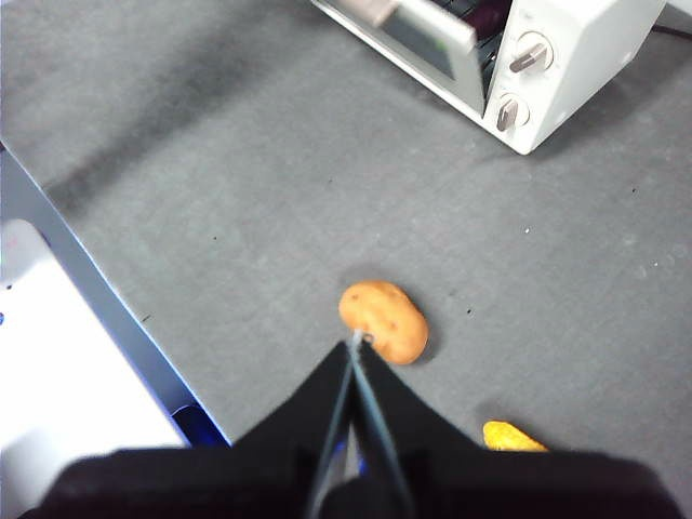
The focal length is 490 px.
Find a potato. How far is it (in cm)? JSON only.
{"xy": [384, 321], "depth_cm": 43.7}
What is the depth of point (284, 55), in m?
0.65
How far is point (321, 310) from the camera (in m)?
0.50
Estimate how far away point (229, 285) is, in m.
0.51
